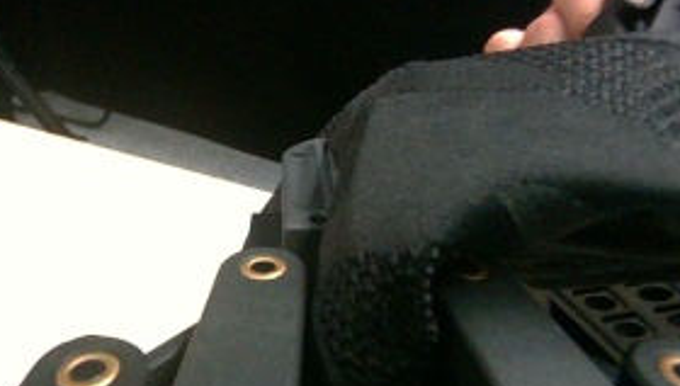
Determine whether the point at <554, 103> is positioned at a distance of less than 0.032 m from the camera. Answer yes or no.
No

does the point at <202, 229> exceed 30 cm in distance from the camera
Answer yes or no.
Yes

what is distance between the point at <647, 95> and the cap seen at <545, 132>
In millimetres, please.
Somewhere around 14 mm.

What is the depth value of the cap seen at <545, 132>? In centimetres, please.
About 7.3 cm.

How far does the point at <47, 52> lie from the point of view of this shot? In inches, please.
Looks like 49.8 in.

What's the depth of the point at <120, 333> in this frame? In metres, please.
Roughly 0.373 m.

